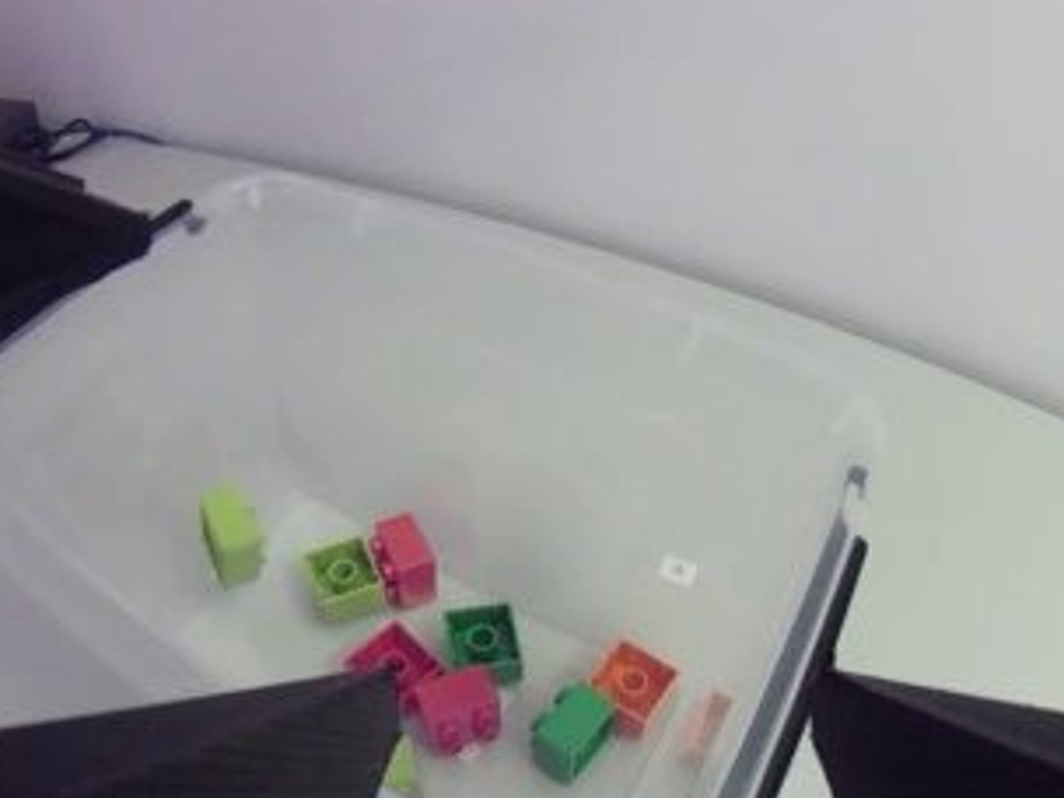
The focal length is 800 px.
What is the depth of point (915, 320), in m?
0.562
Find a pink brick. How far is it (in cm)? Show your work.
Position in the image: (404, 551)
Opposite edges: (391, 520), (419, 603)
Apparent size = √((419 − 391)² + (603 − 520)²) = 88 px
Actual size ≈ 4.1 cm
Depth = focal length × actual size / apparent size = 800 × 4.1 / 88 = 37.3 cm
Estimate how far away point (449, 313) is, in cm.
29.8
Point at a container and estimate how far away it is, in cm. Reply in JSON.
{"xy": [372, 358], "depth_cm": 32.8}
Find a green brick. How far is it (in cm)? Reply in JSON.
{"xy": [481, 628], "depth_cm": 34.7}
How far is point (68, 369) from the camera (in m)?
0.247
